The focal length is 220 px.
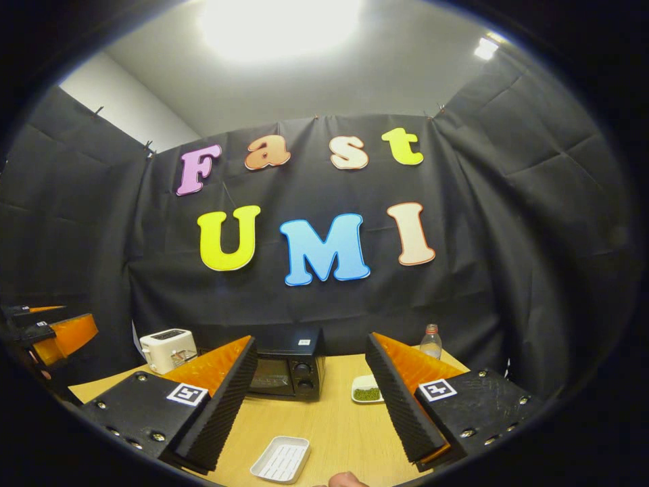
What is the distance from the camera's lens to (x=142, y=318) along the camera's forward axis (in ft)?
2.575

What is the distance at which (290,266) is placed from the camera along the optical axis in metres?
0.852

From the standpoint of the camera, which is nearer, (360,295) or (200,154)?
(360,295)

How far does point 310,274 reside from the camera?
0.843m

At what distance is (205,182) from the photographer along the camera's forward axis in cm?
97.4

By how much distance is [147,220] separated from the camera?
36.03 inches

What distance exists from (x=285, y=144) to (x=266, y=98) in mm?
1481

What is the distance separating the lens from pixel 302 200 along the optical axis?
2.987ft

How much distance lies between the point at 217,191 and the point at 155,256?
514 mm

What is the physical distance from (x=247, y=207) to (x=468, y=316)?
1.117 m

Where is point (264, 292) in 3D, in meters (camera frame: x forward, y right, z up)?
(0.840, -0.241, -0.226)

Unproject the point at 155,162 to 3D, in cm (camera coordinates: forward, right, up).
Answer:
(99.3, -107.6, 60.9)

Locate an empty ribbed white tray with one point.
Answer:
(280, 460)

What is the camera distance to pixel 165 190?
3.138ft

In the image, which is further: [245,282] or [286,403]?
[245,282]

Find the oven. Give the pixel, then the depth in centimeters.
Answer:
(288, 373), 42.6 centimeters

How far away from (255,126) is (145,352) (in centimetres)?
132.7

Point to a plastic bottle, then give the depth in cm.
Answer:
[431,342], 42.9 cm

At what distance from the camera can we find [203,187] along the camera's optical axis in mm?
966
